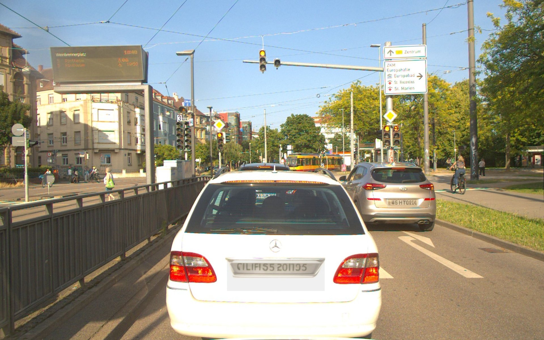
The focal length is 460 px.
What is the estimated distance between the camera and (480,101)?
24.9 m

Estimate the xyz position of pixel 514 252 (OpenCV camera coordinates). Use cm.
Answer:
(444, 151, 854)

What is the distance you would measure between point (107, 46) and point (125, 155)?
236ft

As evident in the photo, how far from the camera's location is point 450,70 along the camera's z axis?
30115 mm

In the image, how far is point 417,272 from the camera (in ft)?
22.2

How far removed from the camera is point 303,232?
337cm

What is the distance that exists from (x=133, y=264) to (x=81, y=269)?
1336 millimetres

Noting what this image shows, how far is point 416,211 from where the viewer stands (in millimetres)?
10428

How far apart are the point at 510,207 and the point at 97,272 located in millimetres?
12445

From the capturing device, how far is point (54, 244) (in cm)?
425

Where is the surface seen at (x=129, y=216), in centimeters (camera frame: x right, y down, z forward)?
(-213, 68, 661)

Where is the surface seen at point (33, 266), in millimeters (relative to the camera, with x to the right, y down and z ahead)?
(-2068, 807, 3892)

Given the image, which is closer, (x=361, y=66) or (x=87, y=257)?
(x=87, y=257)

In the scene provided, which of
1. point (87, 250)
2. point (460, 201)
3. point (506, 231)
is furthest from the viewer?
point (460, 201)

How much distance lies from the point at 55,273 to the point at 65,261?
214mm

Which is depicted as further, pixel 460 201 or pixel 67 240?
pixel 460 201

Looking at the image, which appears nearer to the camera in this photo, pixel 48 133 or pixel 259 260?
pixel 259 260

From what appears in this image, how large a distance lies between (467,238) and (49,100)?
8077 centimetres

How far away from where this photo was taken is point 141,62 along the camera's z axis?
8356 mm

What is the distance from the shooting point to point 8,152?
5012 cm

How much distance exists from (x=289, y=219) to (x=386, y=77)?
16.7m

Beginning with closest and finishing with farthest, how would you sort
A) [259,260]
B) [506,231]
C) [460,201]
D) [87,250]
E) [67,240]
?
[259,260], [67,240], [87,250], [506,231], [460,201]

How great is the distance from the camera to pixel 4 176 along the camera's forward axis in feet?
151
